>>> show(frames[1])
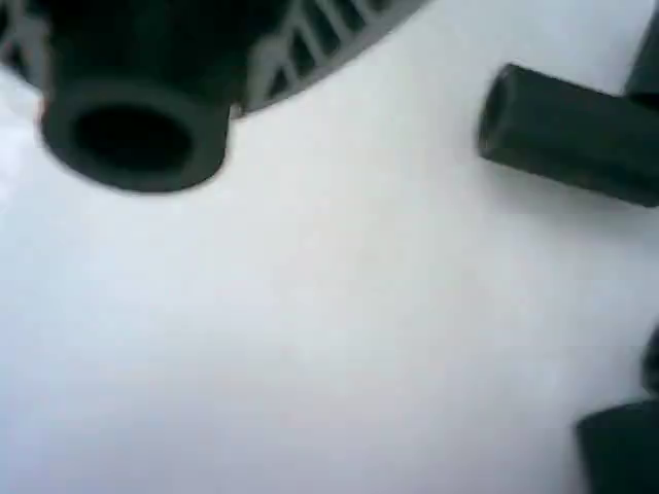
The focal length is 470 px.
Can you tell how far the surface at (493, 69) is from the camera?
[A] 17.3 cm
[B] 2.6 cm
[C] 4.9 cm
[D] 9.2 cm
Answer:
[A] 17.3 cm
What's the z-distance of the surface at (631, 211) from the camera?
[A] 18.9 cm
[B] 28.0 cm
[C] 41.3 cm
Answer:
[A] 18.9 cm
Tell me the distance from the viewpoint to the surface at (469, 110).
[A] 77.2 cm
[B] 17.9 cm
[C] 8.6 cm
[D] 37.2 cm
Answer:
[B] 17.9 cm
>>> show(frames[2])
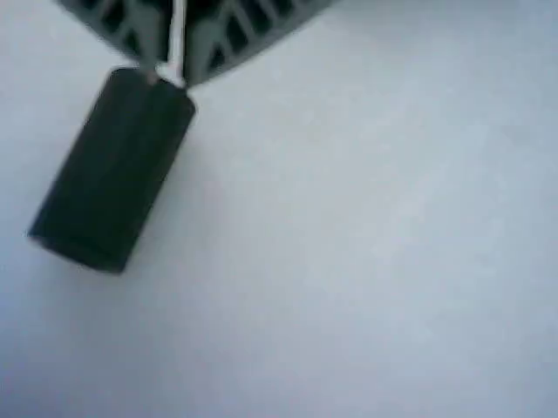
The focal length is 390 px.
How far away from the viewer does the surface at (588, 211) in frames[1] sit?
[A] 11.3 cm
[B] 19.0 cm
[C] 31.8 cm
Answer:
[B] 19.0 cm
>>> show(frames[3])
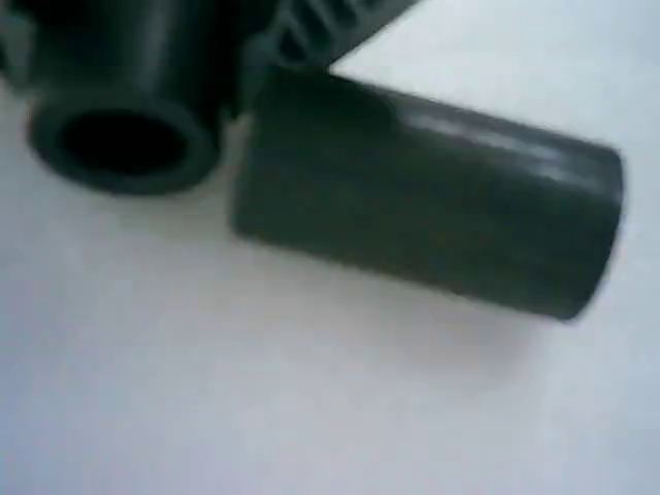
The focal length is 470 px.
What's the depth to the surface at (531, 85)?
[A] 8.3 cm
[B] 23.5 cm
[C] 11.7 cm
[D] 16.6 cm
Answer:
[C] 11.7 cm
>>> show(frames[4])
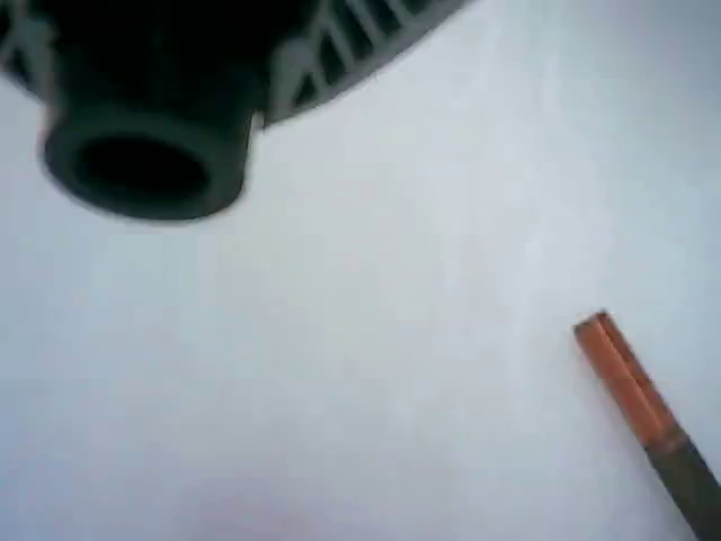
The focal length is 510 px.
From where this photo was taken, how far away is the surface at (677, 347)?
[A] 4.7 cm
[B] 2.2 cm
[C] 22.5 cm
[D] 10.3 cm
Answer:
[C] 22.5 cm
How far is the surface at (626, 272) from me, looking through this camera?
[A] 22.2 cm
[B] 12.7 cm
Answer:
[A] 22.2 cm
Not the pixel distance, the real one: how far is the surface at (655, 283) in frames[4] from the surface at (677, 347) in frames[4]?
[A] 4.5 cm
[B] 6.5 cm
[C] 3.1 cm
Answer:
[C] 3.1 cm
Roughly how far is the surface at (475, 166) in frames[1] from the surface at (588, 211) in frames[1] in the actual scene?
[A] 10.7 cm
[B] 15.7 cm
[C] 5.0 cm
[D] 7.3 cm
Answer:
[C] 5.0 cm
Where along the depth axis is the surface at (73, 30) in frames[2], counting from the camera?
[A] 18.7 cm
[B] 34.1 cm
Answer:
[A] 18.7 cm
